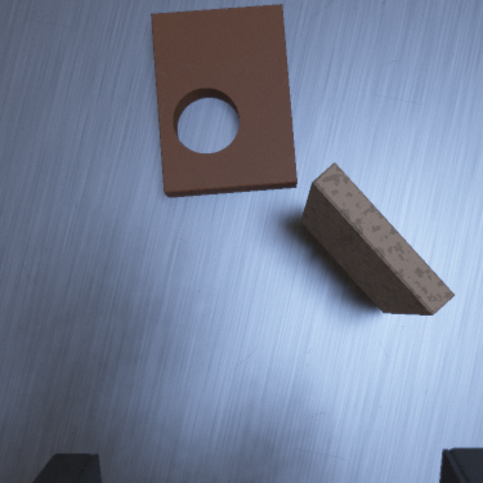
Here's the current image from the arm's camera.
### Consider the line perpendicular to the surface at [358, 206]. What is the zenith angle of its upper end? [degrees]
0 deg.

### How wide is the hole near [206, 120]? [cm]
2.8 cm.

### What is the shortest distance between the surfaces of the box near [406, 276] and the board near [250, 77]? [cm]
1.2 cm.

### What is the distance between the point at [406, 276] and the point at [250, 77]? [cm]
12.1 cm.

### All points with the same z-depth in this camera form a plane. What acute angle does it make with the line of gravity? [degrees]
82 deg.

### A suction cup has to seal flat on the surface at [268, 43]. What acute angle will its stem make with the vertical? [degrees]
0 deg.

